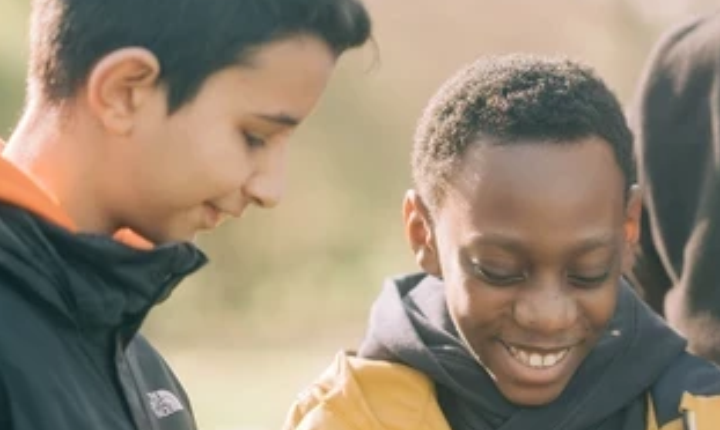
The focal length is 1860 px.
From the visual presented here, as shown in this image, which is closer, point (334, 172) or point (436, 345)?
point (436, 345)

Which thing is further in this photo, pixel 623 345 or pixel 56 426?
pixel 623 345

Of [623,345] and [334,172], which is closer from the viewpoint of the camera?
[623,345]

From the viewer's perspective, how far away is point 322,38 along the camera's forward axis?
2703 millimetres

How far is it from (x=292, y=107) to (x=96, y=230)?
33cm

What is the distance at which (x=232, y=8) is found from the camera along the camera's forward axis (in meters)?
2.59

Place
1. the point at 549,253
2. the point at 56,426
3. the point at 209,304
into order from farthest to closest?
the point at 209,304, the point at 549,253, the point at 56,426

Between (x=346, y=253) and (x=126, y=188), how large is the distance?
22.7 meters

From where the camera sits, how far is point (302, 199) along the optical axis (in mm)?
24329

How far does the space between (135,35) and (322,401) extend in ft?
2.19

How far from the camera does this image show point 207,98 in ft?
8.48

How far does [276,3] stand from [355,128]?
2135 centimetres

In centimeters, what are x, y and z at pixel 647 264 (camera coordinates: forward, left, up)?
(345, -54, -9)

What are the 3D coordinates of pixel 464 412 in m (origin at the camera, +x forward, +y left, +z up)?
(2.94, -0.17, -0.31)

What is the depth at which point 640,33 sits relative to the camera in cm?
2179

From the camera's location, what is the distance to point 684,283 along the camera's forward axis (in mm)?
3289

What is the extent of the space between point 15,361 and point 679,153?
5.03 feet

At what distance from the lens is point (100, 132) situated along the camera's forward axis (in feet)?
8.46

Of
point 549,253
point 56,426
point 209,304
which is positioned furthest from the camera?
point 209,304

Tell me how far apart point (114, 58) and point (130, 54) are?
0.02 meters

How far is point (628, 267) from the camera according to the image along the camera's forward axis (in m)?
3.30

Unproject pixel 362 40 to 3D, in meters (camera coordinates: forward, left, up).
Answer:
(2.81, 0.00, 0.26)

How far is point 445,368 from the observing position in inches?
115
